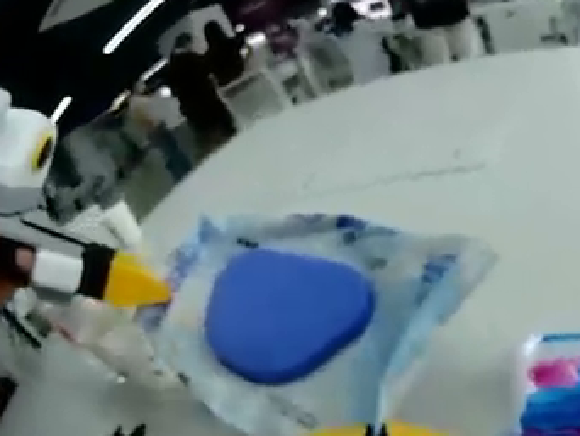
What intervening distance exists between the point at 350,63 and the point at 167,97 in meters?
2.015

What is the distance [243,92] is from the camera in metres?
2.730

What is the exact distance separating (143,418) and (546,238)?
35.6cm

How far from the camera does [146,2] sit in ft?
12.563

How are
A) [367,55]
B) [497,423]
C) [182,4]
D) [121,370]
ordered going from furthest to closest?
[182,4] → [367,55] → [121,370] → [497,423]

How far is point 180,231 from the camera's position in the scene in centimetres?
59.7

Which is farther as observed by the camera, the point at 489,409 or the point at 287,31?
the point at 287,31

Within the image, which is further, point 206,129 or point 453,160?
point 206,129

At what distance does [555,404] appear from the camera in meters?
0.092

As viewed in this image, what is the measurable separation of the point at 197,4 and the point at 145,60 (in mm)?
1062

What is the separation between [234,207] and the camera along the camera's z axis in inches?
21.66

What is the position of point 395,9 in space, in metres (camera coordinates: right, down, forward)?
(0.843, -1.959, 2.815)

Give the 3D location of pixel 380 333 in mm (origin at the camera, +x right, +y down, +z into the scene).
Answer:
(36, 47, 137)

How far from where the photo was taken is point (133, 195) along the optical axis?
15.262ft

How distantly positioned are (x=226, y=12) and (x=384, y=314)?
16.196 feet

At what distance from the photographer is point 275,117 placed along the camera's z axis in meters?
1.058

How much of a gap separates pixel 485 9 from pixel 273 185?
2.713m

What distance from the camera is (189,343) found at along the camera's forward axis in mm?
199

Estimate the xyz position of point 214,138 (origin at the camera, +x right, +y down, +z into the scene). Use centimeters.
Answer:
(-76.9, -79.5, 348.3)

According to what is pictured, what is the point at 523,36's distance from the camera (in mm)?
2152

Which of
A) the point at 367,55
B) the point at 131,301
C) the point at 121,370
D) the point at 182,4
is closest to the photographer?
the point at 131,301

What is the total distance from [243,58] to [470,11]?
196.1 centimetres

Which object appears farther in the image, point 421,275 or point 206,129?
point 206,129
